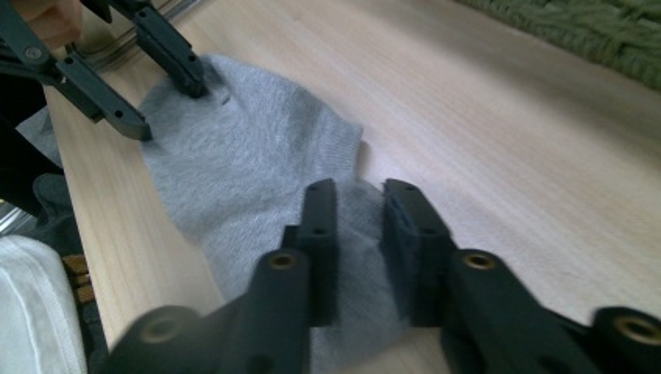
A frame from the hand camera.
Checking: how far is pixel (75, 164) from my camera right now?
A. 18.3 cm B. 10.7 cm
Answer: A
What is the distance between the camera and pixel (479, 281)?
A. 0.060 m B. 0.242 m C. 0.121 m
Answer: A
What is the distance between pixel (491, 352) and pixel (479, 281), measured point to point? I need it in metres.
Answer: 0.014 m
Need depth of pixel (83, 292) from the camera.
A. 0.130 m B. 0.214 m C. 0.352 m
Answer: B
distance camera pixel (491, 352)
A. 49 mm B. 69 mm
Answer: A
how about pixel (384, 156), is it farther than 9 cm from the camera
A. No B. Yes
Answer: B
